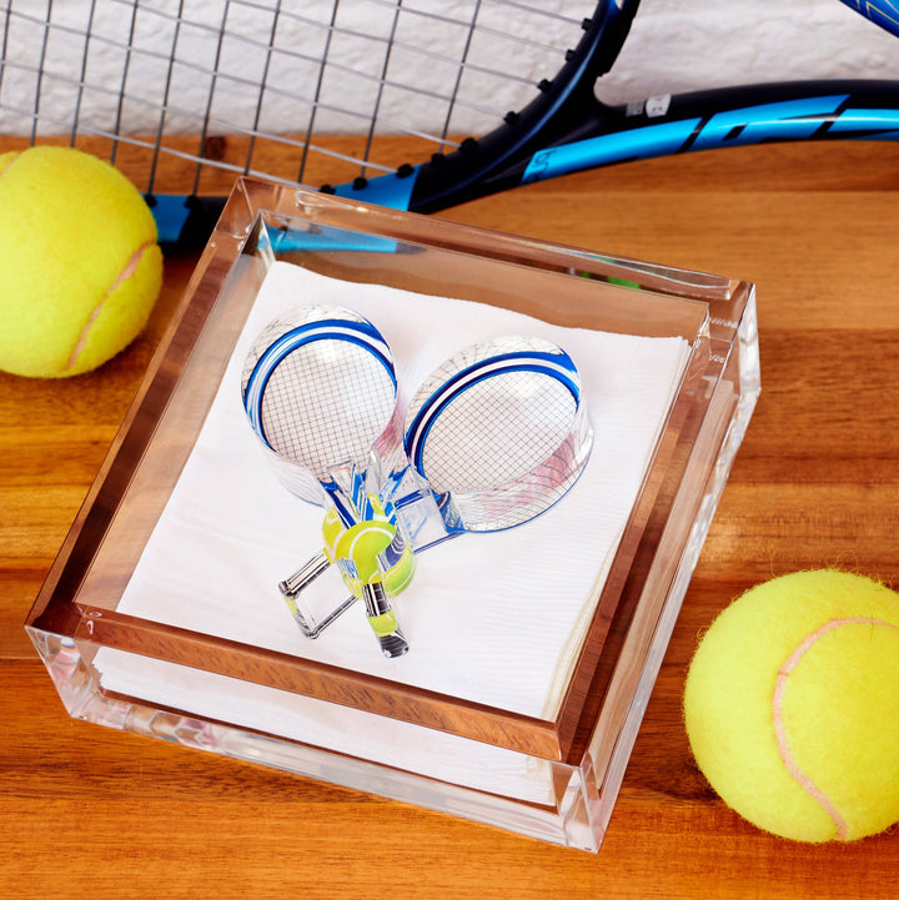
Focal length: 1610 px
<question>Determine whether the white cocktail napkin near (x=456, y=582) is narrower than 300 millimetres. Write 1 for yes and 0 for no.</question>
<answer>1</answer>
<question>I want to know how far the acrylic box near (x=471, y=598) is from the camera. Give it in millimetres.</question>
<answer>Looks like 413 millimetres.</answer>
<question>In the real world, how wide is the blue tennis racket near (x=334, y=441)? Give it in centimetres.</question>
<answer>3.5 centimetres, roughly.</answer>
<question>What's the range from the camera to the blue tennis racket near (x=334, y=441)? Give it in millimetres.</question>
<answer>It's roughly 420 millimetres from the lens.</answer>
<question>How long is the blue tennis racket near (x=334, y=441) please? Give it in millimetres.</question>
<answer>It's about 94 millimetres long.</answer>
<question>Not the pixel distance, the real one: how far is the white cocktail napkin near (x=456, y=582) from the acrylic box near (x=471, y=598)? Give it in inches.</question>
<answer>My estimate is 0.2 inches.</answer>
